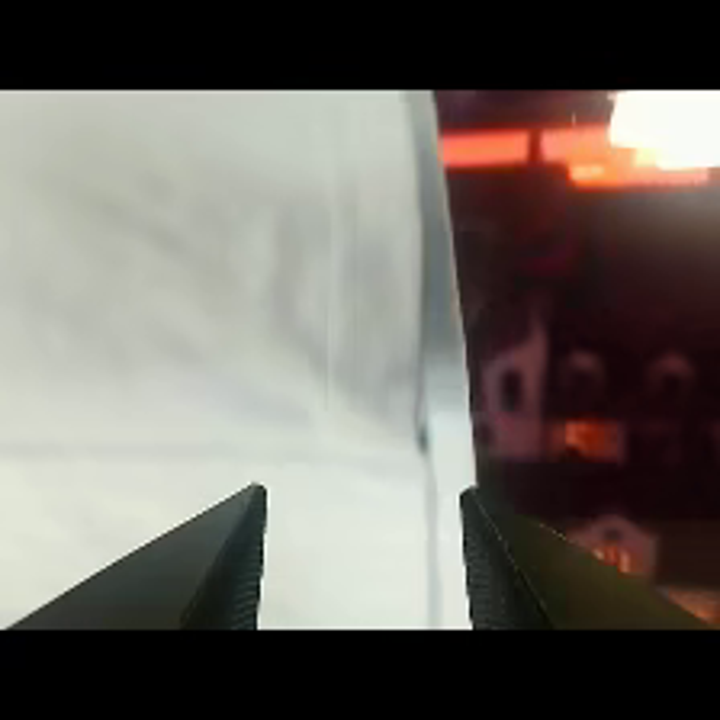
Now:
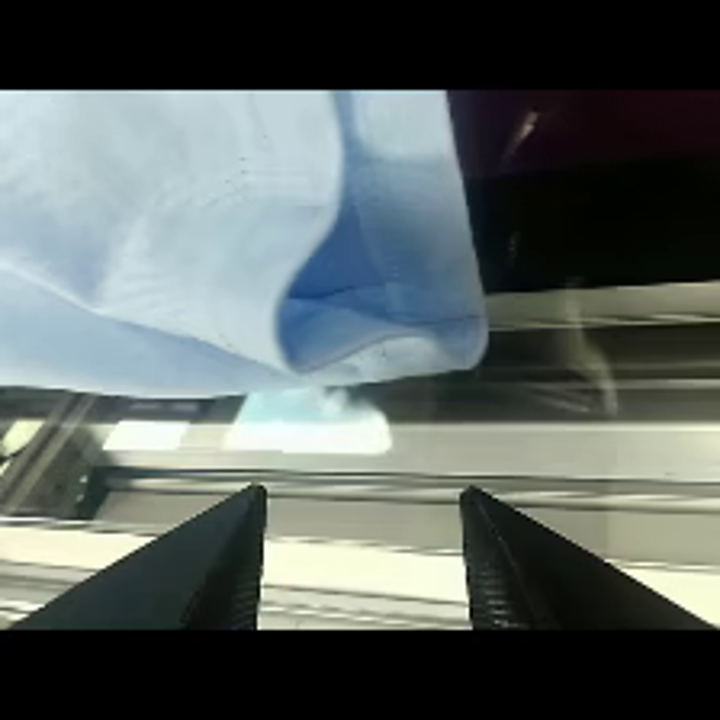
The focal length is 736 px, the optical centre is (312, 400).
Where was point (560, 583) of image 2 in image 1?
on the gripper
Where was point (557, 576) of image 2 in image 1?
on the gripper
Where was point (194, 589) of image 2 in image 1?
on the gripper
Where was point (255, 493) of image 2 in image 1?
on the gripper
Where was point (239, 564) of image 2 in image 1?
on the gripper
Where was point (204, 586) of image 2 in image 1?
on the gripper
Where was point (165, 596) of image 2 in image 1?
on the gripper
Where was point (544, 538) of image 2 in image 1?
on the gripper
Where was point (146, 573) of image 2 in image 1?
on the gripper
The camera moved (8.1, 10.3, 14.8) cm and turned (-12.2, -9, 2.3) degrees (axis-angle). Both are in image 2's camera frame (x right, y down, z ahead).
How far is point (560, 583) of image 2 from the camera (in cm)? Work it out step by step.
Same point in image 1: it moves with the camera, so can't triangulate
Depth ≈ 11.6 cm
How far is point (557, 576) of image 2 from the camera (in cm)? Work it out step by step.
Same point in image 1: it moves with the camera, so can't triangulate
Depth ≈ 11.8 cm
